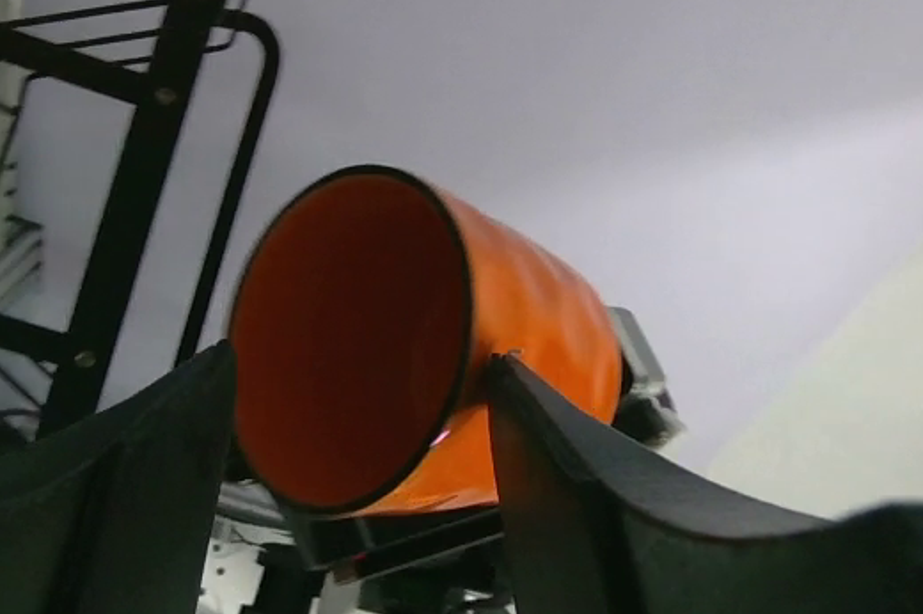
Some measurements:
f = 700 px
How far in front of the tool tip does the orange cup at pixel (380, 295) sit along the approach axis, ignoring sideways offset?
51 millimetres
